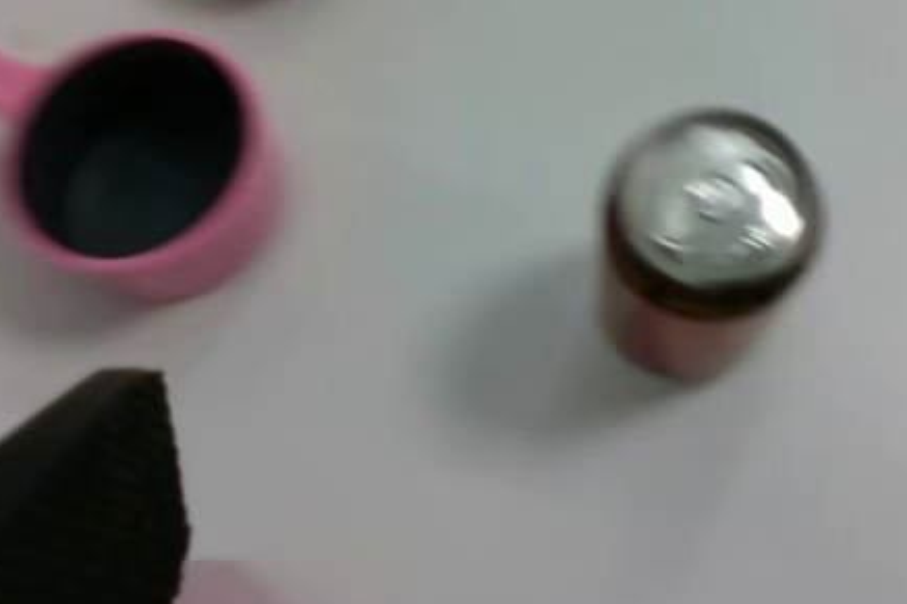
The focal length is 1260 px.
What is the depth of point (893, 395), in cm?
43.1
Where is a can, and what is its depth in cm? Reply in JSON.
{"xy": [712, 206], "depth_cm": 34.9}
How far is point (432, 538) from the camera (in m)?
0.413
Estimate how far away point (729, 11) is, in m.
0.497
